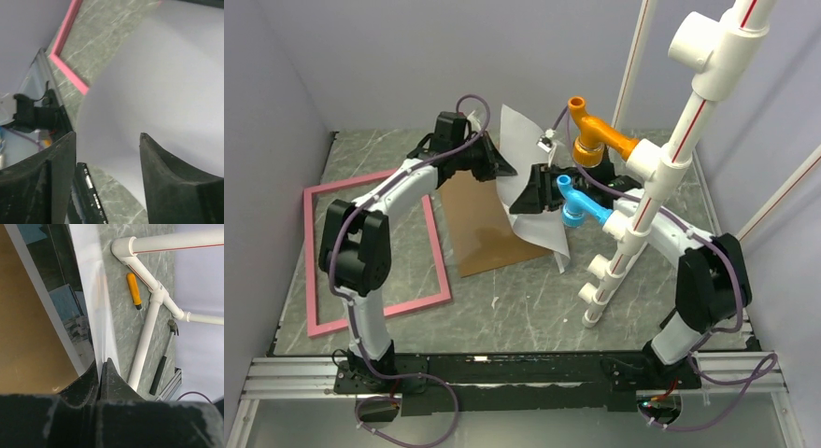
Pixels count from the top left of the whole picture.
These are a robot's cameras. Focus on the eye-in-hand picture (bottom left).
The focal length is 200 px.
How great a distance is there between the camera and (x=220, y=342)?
67.1cm

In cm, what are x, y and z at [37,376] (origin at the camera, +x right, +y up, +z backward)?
(-11.0, -5.9, -29.5)

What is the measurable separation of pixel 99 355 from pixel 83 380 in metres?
0.033

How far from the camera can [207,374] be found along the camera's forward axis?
751 millimetres

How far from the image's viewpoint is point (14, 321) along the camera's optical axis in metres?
0.259

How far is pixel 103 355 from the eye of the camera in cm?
13.4

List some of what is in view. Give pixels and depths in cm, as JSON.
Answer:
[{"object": "hammer", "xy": [163, 359], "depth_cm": 64.2}, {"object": "orange screwdriver", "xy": [133, 291], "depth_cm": 44.4}]

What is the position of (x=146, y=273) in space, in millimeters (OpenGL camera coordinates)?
(75, 138, -443)

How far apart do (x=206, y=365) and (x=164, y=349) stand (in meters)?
0.205

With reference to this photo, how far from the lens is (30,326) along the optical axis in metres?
0.277

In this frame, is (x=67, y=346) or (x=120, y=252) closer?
(x=67, y=346)

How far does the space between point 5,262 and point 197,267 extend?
0.574 m

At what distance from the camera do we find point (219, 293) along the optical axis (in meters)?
0.619

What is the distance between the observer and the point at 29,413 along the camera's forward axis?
0.033 meters

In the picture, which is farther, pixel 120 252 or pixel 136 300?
pixel 136 300

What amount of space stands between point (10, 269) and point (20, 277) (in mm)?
15

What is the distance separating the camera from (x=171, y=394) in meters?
0.776

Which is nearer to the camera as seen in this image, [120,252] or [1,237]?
[1,237]
